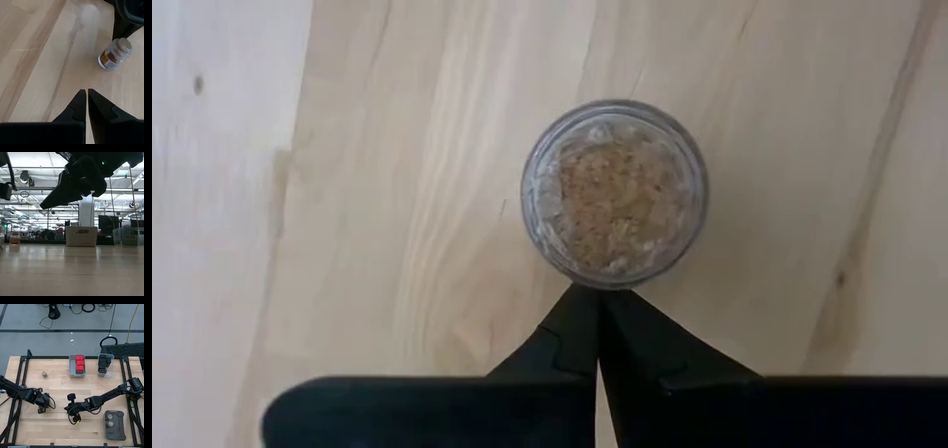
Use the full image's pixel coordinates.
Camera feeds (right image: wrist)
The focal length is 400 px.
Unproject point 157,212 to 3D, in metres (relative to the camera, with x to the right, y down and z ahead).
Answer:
(-0.146, -0.006, 0.147)

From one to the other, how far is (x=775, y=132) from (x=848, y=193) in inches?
1.18

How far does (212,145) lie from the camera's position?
0.467 feet

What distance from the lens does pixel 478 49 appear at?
0.130m

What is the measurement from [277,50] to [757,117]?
16.0 cm

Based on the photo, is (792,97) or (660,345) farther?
(792,97)

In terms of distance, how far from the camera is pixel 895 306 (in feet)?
0.417

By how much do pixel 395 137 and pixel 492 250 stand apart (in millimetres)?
50

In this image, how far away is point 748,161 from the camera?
0.126 meters

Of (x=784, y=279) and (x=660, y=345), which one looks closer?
(x=660, y=345)

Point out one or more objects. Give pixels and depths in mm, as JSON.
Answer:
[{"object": "round jar", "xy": [612, 196], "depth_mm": 73}]

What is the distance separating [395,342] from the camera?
14.4 centimetres

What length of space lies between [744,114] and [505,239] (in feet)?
0.282

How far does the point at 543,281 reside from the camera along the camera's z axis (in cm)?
13.7

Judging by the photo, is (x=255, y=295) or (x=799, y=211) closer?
(x=799, y=211)

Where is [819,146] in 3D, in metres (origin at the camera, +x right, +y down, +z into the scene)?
(0.083, -0.025, 0.124)

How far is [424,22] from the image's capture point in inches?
5.14

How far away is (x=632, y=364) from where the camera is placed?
0.219 feet
